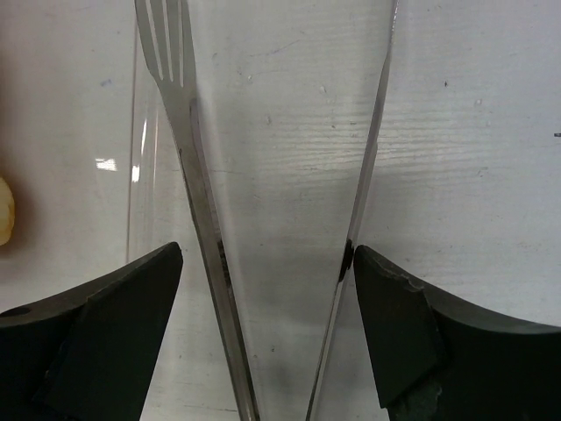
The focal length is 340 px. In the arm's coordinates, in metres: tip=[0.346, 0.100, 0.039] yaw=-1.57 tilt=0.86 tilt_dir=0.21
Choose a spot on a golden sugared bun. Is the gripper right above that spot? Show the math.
Golden sugared bun: pixel (6, 199)
Going straight down, the gripper lands at: (280, 245)
Gap right in the image ≈ -0.159 m
Gap up in the image ≈ 0.022 m
Image right, in the arm's axes = (cos(yaw), sin(yaw)) = (cos(-1.57), sin(-1.57)) = (0.001, -1.000)
Image up, in the arm's axes = (-sin(yaw), cos(yaw)) = (1.000, 0.001)
Move = gap right * image right + gap up * image up = -0.159 * (0.001, -1.000) + 0.022 * (1.000, 0.001) = (0.022, 0.159) m
Target = tip + move = (0.346, 0.100) + (0.022, 0.159) = (0.368, 0.259) m
Length of the move = sqrt(0.022^2 + 0.159^2) = 0.161 m
Lined up (within 0.02 m)? 0.161 >= 0.02, so no
